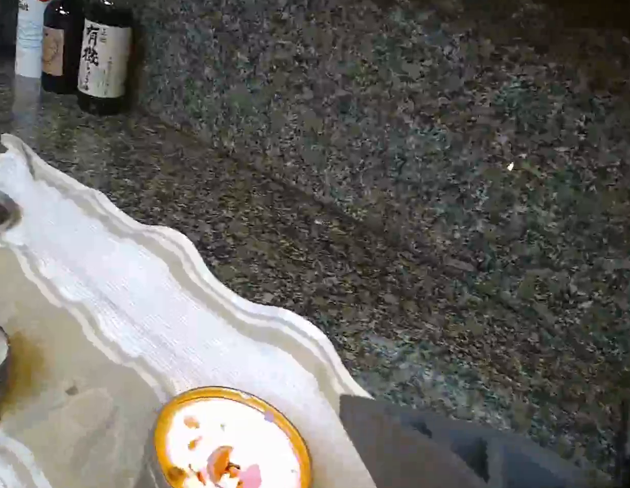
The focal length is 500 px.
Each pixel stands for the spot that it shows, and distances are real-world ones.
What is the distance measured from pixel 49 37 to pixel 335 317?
23.65 inches

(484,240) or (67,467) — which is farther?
(484,240)

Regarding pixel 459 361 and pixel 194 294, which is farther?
pixel 459 361

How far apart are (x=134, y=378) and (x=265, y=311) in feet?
0.414

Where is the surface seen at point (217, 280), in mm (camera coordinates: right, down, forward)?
(-80, 31, 426)

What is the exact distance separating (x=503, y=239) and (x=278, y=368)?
1.077 ft

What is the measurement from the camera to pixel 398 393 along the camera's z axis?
39.7 centimetres

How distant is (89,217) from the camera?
1.448 ft

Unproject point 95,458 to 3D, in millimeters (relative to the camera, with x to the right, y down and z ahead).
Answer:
(-113, 117, 243)

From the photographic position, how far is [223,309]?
1.299ft

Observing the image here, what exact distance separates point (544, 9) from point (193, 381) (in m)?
0.463

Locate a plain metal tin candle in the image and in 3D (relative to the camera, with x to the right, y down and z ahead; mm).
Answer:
(224, 480), at (-37, 109, 219)

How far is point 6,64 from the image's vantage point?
0.770m

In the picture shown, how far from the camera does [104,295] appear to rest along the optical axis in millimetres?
356

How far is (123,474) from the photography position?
0.800 ft

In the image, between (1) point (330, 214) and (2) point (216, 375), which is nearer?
(2) point (216, 375)

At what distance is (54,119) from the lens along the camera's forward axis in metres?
0.621

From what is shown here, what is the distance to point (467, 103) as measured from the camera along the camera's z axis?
1.798ft
